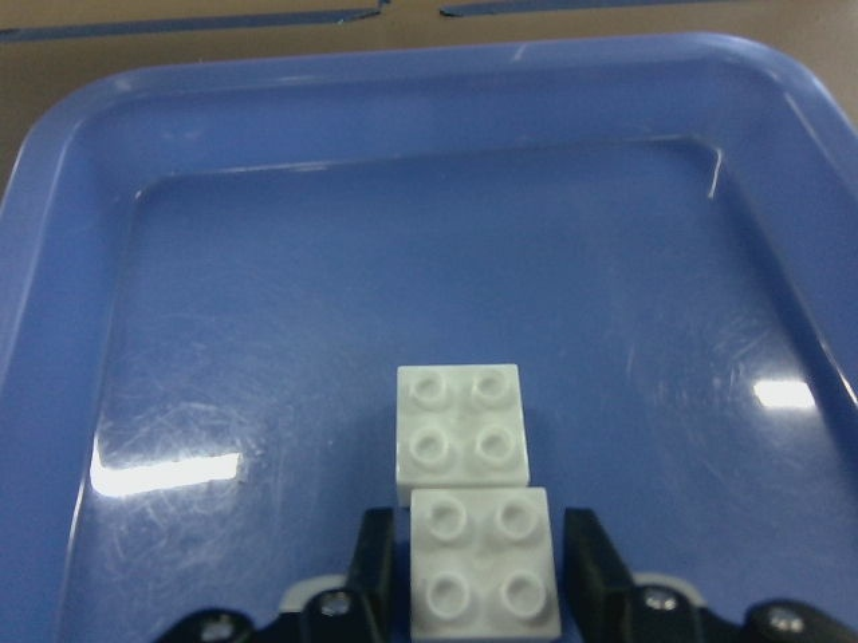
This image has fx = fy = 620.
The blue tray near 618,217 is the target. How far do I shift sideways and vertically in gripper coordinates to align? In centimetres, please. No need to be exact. 5 right / 9 up
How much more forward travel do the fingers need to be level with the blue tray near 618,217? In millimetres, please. 69
